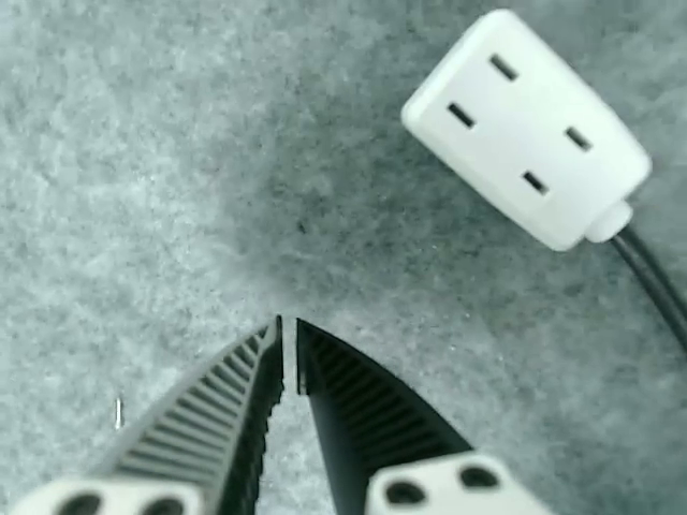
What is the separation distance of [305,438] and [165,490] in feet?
0.27

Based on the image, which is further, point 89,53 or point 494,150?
point 89,53

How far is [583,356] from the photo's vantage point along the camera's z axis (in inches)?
5.09

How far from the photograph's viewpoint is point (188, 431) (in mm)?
85

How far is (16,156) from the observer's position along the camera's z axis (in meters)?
0.14

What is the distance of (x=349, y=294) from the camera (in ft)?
0.44

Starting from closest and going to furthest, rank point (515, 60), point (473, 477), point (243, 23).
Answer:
point (473, 477), point (515, 60), point (243, 23)

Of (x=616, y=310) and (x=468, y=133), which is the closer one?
(x=468, y=133)

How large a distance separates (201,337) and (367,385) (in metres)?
0.07

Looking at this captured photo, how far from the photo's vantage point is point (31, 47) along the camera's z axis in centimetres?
12.9

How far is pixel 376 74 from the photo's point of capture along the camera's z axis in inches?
4.61

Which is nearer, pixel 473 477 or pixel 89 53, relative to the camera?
pixel 473 477

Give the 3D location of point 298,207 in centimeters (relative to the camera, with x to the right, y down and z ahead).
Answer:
(-1.2, -1.1, 12.9)

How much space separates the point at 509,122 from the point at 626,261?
5.1 centimetres

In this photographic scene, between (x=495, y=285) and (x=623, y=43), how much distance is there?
0.207 feet

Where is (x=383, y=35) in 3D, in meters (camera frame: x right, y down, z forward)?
(0.010, -0.051, 0.115)

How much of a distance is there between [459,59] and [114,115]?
0.09 meters

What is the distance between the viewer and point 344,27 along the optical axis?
11.5 cm

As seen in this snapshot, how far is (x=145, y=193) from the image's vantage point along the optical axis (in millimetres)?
135

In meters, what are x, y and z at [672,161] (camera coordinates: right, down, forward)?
(0.077, -0.021, 0.114)

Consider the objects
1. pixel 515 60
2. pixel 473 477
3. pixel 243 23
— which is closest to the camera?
pixel 473 477

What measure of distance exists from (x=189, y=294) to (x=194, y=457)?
68 millimetres

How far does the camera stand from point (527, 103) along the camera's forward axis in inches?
3.90
